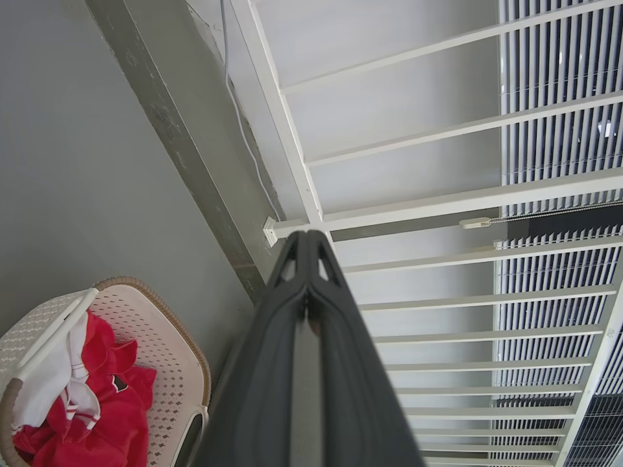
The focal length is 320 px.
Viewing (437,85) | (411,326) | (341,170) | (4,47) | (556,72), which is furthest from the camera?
(411,326)

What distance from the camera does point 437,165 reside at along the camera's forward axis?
1.049 m

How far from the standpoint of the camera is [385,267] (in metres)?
1.025

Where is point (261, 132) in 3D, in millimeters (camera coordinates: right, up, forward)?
(-165, 333, 1028)

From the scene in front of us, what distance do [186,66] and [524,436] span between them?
1955 mm

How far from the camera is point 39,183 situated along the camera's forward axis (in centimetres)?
43.1

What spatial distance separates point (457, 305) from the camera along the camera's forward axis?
3.506 ft

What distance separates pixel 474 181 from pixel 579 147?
1.018 ft

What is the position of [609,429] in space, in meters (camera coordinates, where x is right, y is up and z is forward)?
(1.372, -0.907, 1.464)

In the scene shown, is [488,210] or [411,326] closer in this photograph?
[488,210]

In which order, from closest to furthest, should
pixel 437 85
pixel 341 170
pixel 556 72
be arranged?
pixel 556 72, pixel 437 85, pixel 341 170

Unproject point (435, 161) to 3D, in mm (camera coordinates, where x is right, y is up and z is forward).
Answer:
(400, 235, 1041)

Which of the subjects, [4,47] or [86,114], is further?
[86,114]

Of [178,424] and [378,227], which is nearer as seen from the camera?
[178,424]

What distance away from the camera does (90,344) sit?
1.405ft

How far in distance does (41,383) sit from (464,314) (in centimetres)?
127.7

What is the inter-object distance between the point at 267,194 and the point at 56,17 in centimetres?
65.1

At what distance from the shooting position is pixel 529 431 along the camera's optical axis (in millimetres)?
1419

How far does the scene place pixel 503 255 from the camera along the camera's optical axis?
0.946 metres

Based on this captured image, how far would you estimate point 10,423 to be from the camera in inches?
10.00

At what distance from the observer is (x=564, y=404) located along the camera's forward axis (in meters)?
1.312

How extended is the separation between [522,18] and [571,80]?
207 millimetres

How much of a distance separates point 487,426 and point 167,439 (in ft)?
5.119
